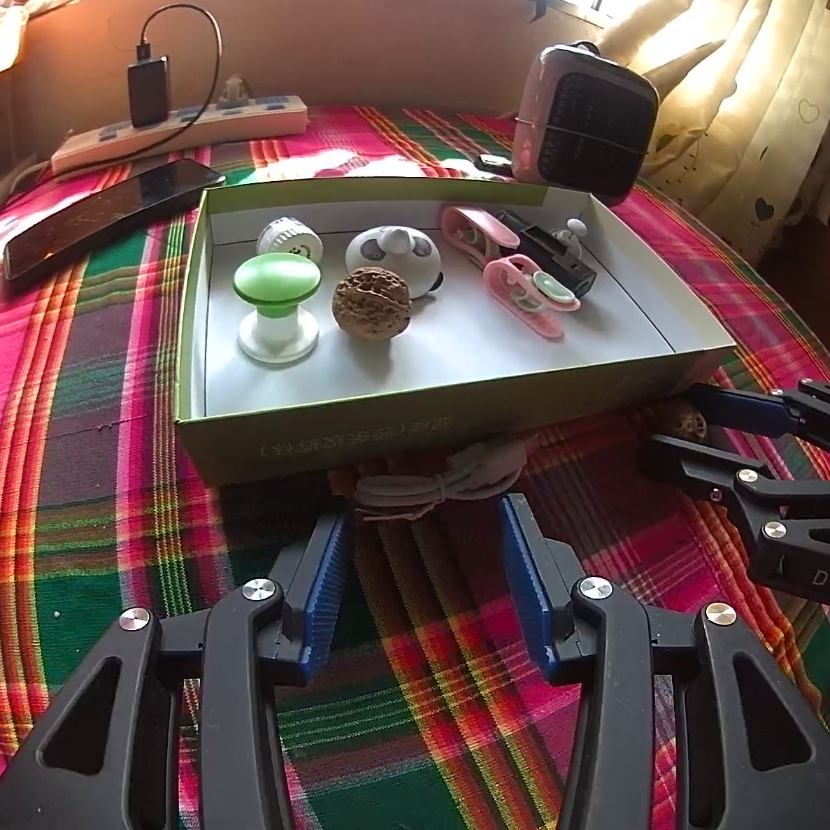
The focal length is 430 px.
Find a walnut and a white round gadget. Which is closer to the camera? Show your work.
Walnut: at (370, 303), depth ~ 15.9 cm
White round gadget: at (395, 255), depth ~ 18.9 cm
Comparison: 15.9 < 18.9
Closer to the camera: walnut
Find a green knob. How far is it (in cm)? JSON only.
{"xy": [276, 285], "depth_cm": 14.2}
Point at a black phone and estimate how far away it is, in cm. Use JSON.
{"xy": [110, 215], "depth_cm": 19.8}
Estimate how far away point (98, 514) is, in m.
0.110
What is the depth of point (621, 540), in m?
0.141
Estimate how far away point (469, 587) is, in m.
0.123
